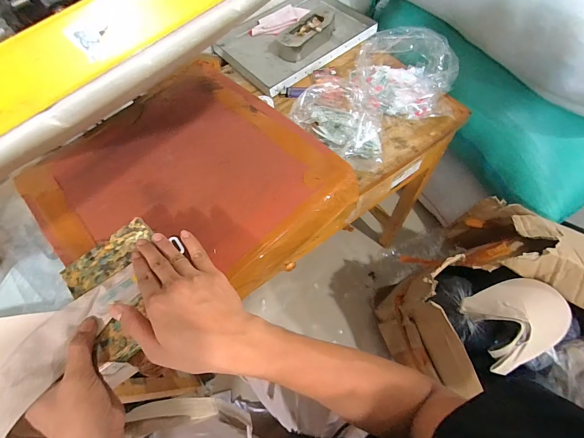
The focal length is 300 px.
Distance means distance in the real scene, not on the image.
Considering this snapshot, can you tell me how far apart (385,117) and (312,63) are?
8.96 inches

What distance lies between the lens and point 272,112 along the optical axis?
50.4 cm

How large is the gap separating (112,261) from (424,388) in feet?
1.26

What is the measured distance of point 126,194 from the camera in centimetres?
45.2

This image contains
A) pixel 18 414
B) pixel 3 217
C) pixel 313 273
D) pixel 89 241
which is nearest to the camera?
pixel 18 414

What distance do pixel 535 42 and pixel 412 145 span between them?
378 millimetres

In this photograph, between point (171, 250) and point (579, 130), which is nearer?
point (171, 250)

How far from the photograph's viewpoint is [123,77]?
18.1cm

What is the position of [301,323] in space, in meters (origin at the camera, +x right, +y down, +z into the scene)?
(0.040, 0.423, 1.221)

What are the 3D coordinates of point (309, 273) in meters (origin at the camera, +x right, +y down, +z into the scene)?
(0.073, 0.232, 1.272)

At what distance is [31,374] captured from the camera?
297 mm

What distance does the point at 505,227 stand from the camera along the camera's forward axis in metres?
0.83

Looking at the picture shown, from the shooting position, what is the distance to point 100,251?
14.79 inches

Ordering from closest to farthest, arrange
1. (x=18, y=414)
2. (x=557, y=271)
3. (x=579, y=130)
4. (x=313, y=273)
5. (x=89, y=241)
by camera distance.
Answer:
(x=18, y=414), (x=89, y=241), (x=557, y=271), (x=579, y=130), (x=313, y=273)

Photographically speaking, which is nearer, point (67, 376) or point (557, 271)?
point (67, 376)

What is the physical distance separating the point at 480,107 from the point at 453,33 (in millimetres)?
220

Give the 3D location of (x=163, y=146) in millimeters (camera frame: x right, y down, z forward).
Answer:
(-207, -117, 488)

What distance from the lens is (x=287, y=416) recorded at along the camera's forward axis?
568 millimetres

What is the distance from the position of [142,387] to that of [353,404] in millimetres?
649

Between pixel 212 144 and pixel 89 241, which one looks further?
pixel 212 144

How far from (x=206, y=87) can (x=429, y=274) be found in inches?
26.61

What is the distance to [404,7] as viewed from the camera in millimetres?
948

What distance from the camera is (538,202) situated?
34.55 inches
